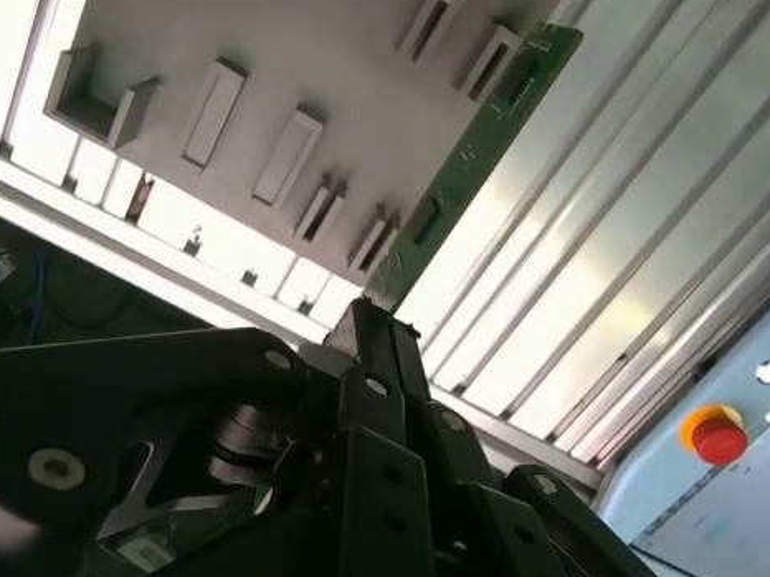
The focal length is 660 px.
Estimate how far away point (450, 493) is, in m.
0.109
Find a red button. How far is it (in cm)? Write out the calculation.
Location: (719, 442)
Opposite edges: (700, 423), (736, 459)
Apparent size = sqrt((736 - 700)^2 + (459 - 423)^2) = 51 px
True size: about 3.0 cm
Distance = focal length * true size / apparent size = 660 * 3.0 / 51 = 38.8 cm
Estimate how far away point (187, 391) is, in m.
0.098
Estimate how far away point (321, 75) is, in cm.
34.4
